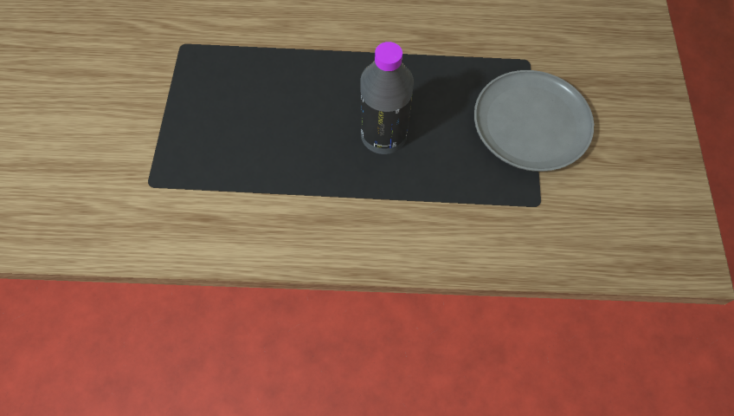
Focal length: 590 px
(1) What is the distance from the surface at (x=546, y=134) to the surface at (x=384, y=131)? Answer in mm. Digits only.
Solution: 228
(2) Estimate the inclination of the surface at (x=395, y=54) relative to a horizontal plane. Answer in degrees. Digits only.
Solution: 1
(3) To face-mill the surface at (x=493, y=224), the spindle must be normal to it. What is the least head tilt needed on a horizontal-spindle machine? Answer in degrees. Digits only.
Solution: 90
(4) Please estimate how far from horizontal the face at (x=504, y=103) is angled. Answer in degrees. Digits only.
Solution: 0
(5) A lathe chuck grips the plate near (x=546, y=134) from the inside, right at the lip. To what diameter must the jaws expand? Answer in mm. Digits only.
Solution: 154
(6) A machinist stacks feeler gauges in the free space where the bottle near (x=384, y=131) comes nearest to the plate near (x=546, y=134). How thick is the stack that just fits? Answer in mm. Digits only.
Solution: 90
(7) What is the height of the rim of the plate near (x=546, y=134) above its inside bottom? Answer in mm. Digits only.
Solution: 12
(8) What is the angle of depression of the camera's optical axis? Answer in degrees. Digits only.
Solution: 65
